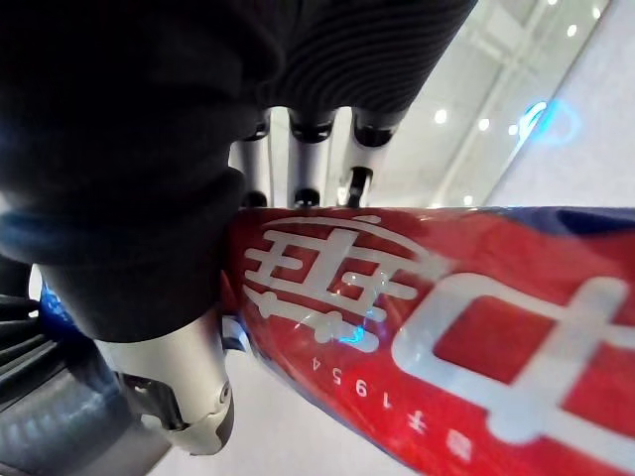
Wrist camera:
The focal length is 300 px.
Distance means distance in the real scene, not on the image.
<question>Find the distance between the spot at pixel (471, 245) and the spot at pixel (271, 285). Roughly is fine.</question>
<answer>5 cm.</answer>
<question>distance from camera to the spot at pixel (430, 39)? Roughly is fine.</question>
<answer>6 cm.</answer>
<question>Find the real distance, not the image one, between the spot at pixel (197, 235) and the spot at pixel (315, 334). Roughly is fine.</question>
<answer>3 cm.</answer>
